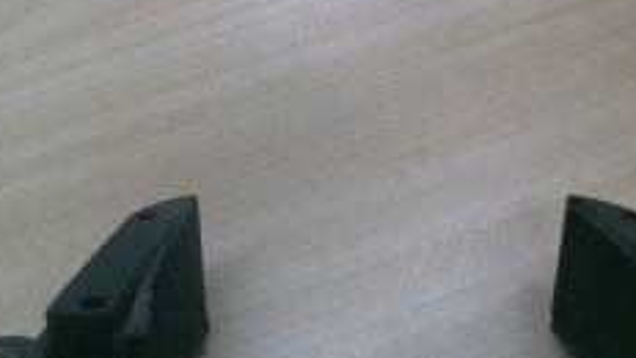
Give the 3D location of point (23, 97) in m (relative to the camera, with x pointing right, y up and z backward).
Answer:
(-0.066, 0.018, -0.134)

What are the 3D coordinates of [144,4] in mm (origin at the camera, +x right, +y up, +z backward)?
(-44, 44, -151)

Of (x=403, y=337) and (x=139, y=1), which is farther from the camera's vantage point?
(x=139, y=1)

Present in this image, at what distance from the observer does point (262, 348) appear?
0.104 metres

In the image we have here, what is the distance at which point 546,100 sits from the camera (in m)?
0.135

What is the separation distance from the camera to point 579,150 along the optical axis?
0.128m

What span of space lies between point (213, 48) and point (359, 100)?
38mm

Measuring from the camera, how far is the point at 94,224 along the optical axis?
4.61 inches

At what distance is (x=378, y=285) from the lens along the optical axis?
0.110 m

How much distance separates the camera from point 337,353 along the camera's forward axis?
10.3 cm

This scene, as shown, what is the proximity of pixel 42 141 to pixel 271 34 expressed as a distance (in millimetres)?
58

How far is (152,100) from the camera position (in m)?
0.134

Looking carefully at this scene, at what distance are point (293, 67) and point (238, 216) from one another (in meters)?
0.041

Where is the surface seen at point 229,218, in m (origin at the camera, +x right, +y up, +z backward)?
(-0.017, -0.008, -0.118)

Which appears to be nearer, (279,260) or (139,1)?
(279,260)

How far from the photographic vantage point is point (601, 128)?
0.131 m

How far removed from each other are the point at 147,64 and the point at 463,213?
7.9cm

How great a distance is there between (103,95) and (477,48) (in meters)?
0.088

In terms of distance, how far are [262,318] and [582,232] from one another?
0.182 feet

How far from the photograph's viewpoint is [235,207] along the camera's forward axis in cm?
11.9
